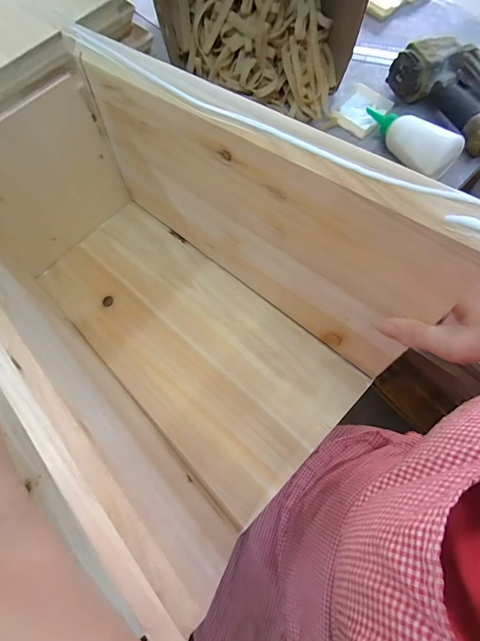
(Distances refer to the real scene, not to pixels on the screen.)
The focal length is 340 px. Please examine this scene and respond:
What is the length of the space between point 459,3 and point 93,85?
0.721 metres

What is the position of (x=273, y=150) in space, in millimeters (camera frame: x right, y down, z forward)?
(26, -129, 280)

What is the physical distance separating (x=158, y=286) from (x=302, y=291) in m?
0.199

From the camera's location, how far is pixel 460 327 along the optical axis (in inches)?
11.05

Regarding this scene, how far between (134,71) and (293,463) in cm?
42.3

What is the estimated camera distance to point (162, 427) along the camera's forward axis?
1.276 ft

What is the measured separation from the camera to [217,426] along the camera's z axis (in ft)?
1.284

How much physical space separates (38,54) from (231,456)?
1.684ft

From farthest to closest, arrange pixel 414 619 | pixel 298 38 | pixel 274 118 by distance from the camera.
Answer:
pixel 298 38 → pixel 274 118 → pixel 414 619

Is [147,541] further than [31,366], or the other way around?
[31,366]

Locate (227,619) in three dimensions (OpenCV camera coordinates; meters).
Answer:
(-0.016, 0.419, 0.440)

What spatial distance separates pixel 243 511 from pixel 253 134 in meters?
0.363

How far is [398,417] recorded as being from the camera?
1.015 meters

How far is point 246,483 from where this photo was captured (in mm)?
368

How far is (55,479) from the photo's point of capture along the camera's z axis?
0.170m

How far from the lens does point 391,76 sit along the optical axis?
22.42 inches

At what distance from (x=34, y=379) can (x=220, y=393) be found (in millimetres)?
229

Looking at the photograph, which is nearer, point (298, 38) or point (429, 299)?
point (429, 299)

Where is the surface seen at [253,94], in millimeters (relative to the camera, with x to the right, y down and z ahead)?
(21, -343, 565)

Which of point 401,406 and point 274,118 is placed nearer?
point 274,118

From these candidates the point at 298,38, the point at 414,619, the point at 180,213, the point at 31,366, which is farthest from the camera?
the point at 298,38

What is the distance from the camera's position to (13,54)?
416mm

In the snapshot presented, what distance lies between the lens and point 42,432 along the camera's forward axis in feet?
0.613
